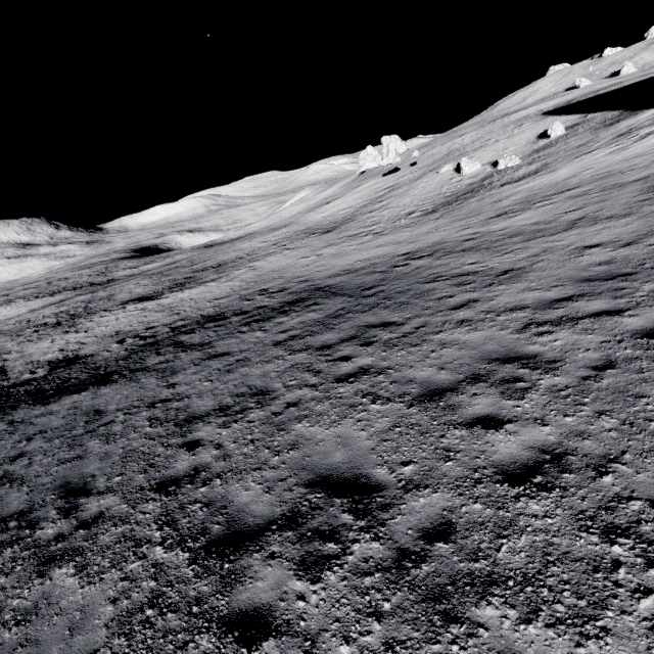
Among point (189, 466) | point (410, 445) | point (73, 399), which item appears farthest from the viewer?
point (73, 399)

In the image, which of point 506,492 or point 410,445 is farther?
point 410,445

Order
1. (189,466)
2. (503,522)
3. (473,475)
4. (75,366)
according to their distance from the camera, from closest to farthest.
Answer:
(503,522), (473,475), (189,466), (75,366)

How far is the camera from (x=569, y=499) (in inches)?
148

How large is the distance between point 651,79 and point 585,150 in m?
18.2

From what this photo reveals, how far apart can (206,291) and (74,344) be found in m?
9.40

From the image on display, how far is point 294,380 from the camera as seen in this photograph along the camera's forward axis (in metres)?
8.36

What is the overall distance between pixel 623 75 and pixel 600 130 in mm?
70005

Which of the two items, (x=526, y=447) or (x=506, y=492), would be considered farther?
(x=526, y=447)

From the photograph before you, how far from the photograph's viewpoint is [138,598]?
4.15 metres

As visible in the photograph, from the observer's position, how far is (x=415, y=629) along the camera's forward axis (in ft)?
10.2

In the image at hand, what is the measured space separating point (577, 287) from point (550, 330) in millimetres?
2256

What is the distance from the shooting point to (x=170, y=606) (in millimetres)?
3945

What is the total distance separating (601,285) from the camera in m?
7.88

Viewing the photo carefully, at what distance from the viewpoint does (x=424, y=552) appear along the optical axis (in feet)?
12.1

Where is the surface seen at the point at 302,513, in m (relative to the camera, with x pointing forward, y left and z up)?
(4.65, 0.34, -2.65)

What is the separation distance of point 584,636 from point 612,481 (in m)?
1.76

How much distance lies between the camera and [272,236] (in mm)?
48562

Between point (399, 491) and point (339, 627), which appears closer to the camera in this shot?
point (339, 627)

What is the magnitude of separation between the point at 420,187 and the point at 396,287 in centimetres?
2654

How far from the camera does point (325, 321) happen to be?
11.8 m

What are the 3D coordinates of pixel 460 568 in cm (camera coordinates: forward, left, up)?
(345, -141, -255)

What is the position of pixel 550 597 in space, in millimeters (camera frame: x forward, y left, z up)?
(3023, -2064, -2499)
